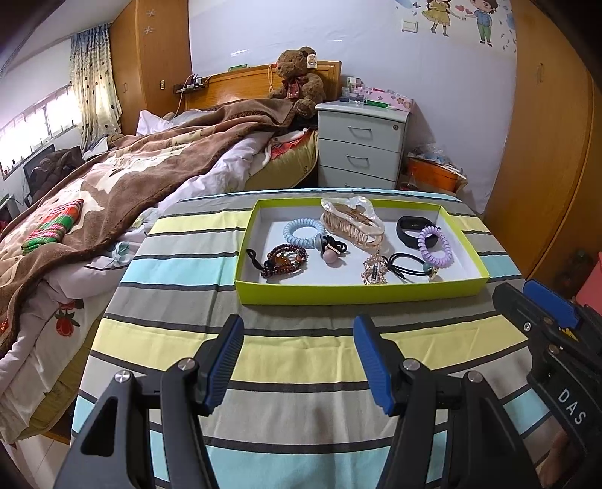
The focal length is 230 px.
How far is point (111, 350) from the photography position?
17.2 cm

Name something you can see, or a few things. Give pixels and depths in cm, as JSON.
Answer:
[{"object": "shallow lime-green tray", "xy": [358, 292], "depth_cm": 20.1}, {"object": "striped tablecloth", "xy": [301, 350], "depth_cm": 18.7}]

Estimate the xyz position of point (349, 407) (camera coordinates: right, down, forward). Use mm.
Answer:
(40, 115, 149)

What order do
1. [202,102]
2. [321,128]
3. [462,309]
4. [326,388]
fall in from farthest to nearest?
[202,102], [321,128], [462,309], [326,388]

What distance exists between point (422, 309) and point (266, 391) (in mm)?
170

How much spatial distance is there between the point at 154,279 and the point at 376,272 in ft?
0.864

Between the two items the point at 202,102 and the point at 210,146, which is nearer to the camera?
the point at 210,146

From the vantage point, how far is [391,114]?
79.1 cm

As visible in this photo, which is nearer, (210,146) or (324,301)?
(324,301)

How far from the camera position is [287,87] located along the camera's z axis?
996 millimetres

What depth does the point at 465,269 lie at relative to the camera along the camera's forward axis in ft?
0.797

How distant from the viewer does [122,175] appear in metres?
0.622

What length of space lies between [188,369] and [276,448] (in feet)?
0.380

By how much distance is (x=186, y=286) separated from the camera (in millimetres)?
239

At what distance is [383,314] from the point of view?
210 millimetres

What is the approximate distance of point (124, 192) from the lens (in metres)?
0.524

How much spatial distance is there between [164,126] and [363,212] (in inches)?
65.73

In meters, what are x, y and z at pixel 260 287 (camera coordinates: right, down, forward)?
(-0.032, 0.025, 0.200)
